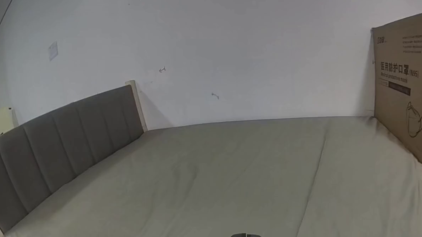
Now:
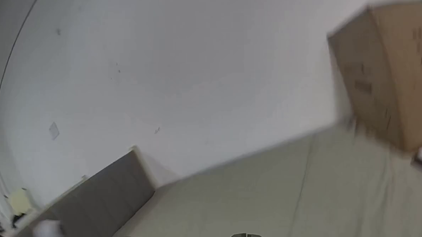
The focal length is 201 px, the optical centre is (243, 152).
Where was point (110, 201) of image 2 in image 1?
[91, 132]
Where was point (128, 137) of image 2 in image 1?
[127, 72]
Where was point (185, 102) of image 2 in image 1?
[203, 46]
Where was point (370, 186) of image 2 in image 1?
[393, 189]
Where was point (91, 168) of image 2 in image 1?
[82, 96]
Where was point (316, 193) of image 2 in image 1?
[333, 179]
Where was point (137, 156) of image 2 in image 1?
[132, 92]
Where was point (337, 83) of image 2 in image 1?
[368, 78]
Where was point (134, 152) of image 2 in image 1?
[130, 87]
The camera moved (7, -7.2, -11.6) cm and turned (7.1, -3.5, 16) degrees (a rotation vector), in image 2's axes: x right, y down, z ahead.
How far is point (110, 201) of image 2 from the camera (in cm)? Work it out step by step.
Same point in image 1: (91, 132)
Lens distortion: too large to triangulate
Estimated depth ~ 105.8 cm
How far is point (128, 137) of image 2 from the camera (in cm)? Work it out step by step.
Same point in image 1: (127, 72)
Lens distortion: too large to triangulate
Estimated depth ~ 144.1 cm
